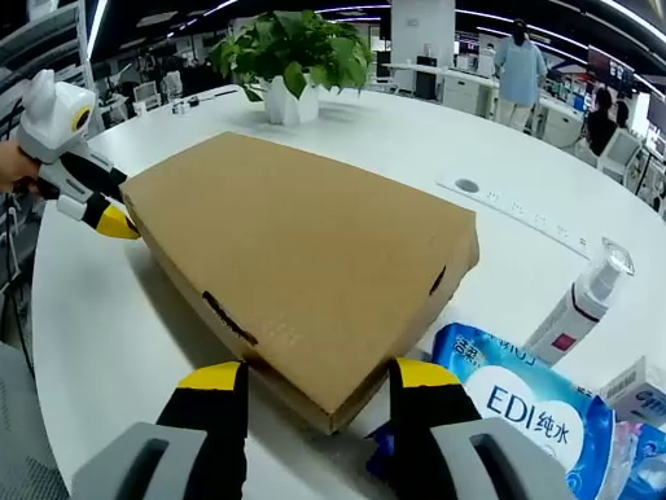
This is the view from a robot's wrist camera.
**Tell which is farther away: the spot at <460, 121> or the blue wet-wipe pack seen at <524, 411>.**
spot at <460, 121>

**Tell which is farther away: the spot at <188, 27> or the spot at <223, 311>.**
spot at <188, 27>

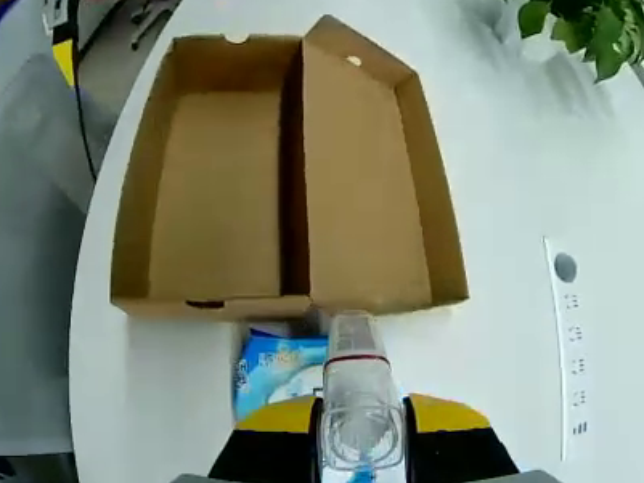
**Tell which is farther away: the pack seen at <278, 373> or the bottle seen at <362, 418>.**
pack

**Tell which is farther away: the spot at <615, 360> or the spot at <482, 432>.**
spot at <615, 360>

